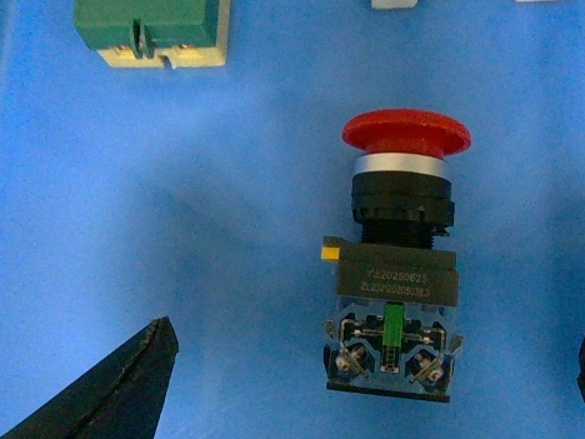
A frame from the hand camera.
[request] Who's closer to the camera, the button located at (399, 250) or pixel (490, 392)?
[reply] Going with the button located at (399, 250).
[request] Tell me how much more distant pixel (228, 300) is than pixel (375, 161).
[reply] My estimate is 1.2 inches.
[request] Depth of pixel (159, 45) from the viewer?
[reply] About 6.6 inches.
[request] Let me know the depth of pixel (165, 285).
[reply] Around 6.7 inches.
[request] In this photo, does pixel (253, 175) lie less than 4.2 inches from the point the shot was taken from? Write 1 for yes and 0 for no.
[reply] 0
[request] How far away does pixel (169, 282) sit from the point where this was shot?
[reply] It's about 6.7 inches away.
